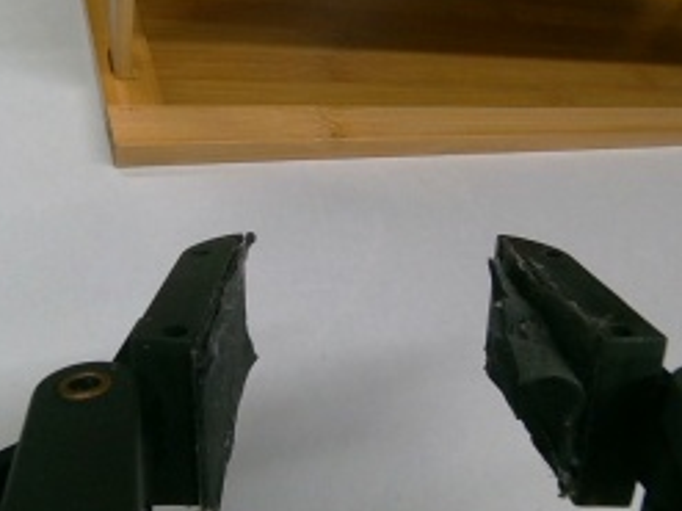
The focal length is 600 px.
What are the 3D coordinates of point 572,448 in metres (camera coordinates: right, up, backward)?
(0.030, -0.025, -0.080)

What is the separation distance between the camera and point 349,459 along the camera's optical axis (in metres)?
0.155

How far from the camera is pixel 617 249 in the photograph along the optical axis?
0.245 meters

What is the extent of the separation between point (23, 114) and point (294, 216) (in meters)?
0.098

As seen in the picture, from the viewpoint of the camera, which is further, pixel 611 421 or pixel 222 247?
pixel 222 247

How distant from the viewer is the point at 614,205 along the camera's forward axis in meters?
0.265

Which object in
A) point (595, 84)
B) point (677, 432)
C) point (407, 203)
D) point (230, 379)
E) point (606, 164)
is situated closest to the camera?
point (677, 432)

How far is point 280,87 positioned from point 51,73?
8.6cm

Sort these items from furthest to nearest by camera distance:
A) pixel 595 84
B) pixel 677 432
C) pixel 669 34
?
pixel 669 34, pixel 595 84, pixel 677 432

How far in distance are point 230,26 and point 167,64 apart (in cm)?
4.4

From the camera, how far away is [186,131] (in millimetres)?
204

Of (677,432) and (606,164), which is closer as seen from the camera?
(677,432)

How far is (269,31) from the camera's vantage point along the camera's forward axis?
265 mm

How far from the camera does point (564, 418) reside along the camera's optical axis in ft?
0.264

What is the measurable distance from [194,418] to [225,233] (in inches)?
4.79

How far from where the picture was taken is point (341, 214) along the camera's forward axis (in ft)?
0.696

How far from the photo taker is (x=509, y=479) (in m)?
0.165

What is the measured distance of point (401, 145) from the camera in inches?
9.42

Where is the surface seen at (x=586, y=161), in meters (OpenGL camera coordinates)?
(0.114, 0.044, -0.281)

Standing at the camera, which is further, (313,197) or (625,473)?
(313,197)

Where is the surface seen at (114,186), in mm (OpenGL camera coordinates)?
(-73, 22, -190)

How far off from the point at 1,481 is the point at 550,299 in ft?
0.244

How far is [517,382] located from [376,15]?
0.841ft
